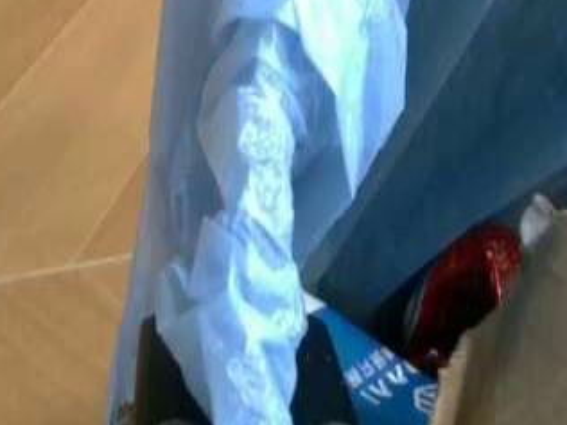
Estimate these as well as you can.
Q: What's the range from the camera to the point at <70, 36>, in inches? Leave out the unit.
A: 24.6
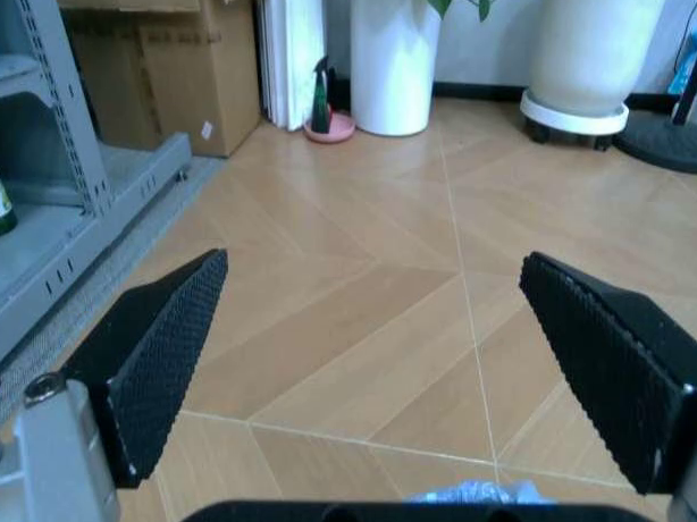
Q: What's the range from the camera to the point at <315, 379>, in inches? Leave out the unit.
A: 26.8
